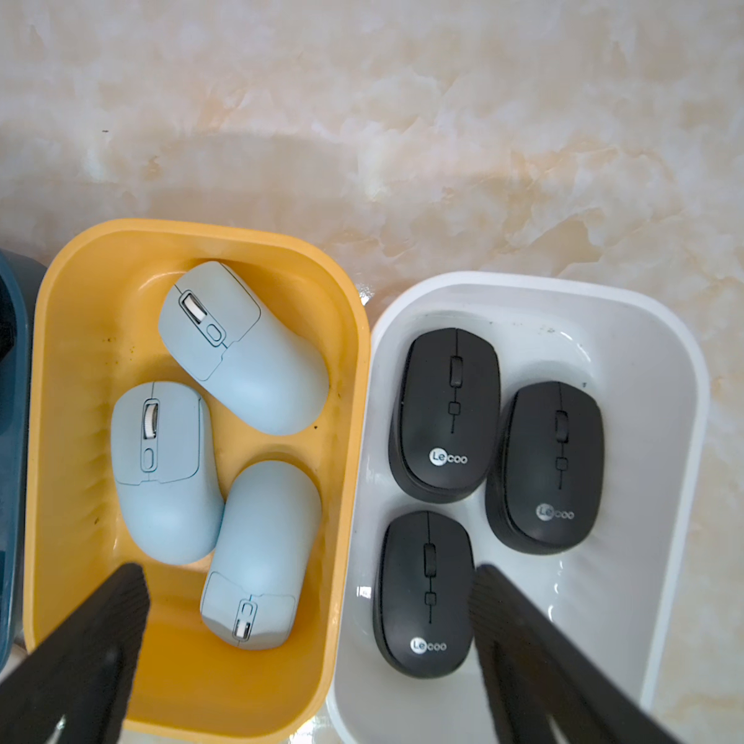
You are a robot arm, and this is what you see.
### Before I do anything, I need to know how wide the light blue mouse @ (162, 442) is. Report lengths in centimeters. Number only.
5.5

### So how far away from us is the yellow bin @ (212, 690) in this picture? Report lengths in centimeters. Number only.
23.4

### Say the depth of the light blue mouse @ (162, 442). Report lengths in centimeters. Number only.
23.4

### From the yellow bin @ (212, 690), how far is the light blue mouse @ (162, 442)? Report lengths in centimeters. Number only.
13.3

